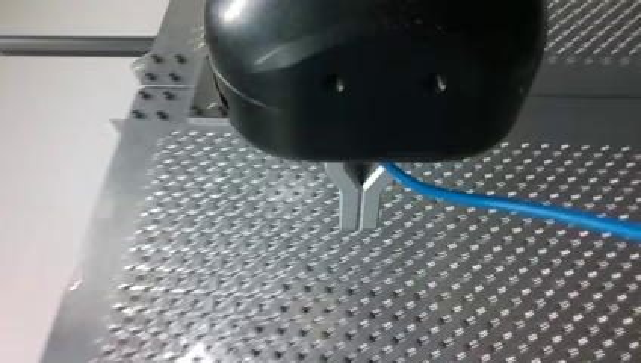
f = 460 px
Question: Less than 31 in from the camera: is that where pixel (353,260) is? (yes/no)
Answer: Yes.

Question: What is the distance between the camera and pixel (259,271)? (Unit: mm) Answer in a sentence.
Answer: The z-distance from the camera to pixel (259,271) is 431 mm.

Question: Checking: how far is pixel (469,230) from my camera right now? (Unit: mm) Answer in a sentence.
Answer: Pixel (469,230) lies at roughly 438 mm from the camera.

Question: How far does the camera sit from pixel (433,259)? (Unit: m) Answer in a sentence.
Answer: Pixel (433,259) lies at roughly 0.424 m from the camera.

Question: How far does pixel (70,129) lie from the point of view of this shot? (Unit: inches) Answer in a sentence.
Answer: Relative to the camera, pixel (70,129) sits at a depth of 22.0 in.

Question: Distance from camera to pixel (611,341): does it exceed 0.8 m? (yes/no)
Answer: No.

